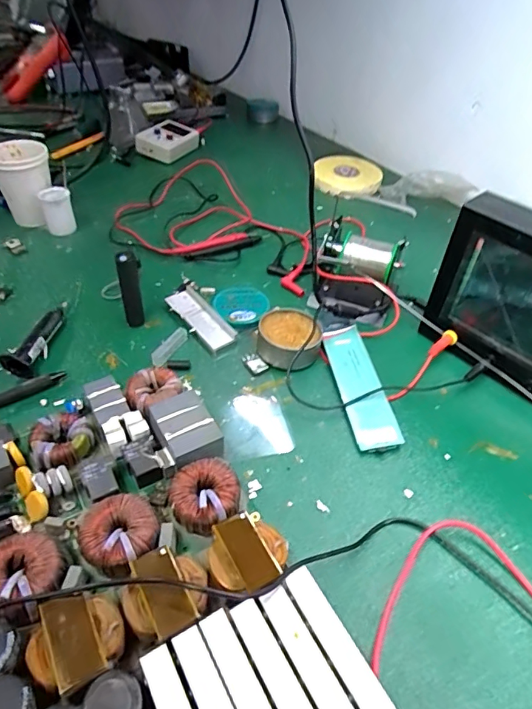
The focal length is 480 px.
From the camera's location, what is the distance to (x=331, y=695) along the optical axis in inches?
10.32

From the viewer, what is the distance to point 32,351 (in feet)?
1.480

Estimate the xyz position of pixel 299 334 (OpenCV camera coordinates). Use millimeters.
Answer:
(33, -20, 482)

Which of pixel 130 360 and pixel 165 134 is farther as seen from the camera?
pixel 165 134

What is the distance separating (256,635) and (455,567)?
156 millimetres

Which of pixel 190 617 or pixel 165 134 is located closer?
pixel 190 617

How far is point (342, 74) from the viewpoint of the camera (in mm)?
846

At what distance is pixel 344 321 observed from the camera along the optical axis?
503mm

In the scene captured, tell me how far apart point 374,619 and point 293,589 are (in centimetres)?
6.6

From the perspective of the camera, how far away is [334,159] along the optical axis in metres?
0.799

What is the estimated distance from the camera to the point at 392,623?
313 millimetres

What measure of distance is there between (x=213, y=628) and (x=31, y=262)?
47.8 cm

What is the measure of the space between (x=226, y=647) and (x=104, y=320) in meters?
0.355

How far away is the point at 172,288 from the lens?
0.568 m

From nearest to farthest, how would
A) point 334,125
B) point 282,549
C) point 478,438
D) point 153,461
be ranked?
point 282,549, point 153,461, point 478,438, point 334,125

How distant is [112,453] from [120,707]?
172 millimetres

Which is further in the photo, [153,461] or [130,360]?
[130,360]

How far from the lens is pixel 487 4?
787mm

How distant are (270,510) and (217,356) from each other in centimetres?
17.6

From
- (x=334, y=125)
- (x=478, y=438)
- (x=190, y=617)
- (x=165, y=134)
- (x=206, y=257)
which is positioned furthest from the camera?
(x=334, y=125)

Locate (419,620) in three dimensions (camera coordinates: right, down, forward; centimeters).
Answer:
(10.2, 17.6, 31.6)

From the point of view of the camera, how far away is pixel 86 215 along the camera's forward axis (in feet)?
2.209

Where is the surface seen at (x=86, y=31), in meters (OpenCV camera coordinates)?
(-0.388, -0.700, 1.036)
